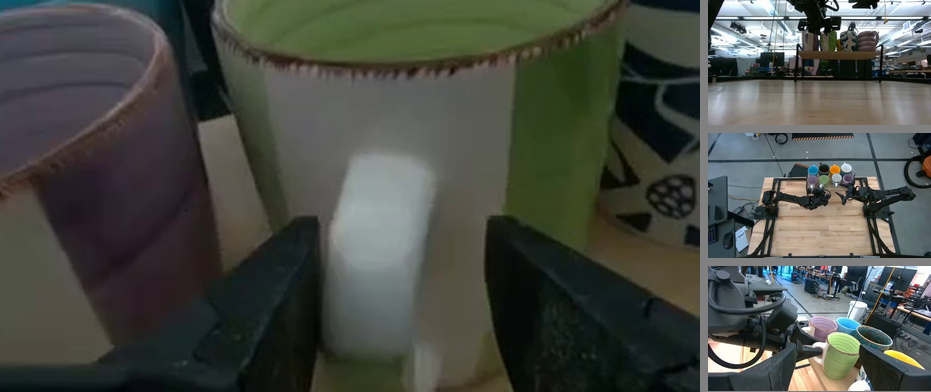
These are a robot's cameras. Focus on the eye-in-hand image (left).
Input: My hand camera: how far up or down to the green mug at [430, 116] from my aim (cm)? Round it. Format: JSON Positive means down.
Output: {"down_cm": -2}
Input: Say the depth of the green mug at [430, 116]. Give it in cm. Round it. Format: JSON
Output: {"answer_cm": 12}
